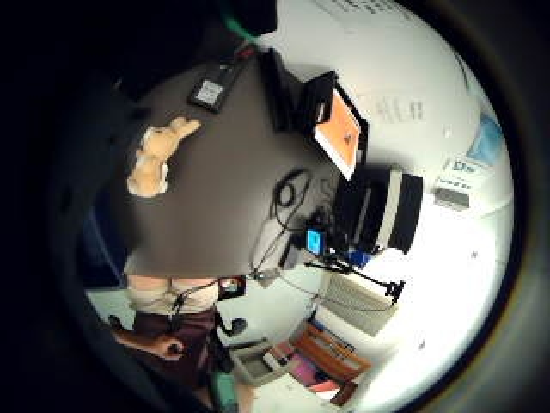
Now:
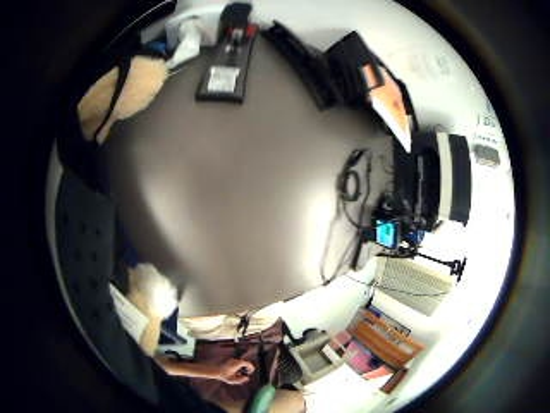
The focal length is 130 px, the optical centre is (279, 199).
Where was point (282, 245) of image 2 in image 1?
[219, 227]
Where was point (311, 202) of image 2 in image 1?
[250, 200]
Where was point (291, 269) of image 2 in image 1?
[223, 251]
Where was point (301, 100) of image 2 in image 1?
[264, 122]
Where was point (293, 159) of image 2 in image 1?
[242, 164]
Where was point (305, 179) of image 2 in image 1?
[248, 181]
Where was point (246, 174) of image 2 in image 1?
[204, 165]
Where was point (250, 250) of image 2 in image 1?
[192, 223]
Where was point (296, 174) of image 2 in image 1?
[242, 176]
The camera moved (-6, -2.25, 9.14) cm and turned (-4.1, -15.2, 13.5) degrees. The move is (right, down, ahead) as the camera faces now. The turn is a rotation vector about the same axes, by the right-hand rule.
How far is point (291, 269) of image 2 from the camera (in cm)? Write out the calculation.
Same point in image 1: (223, 251)
Lens distortion: too large to triangulate
Depth by eye ≈ 29.6 cm
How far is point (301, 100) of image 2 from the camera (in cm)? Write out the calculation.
Same point in image 1: (264, 122)
Lens distortion: too large to triangulate
Depth by eye ≈ 25.0 cm
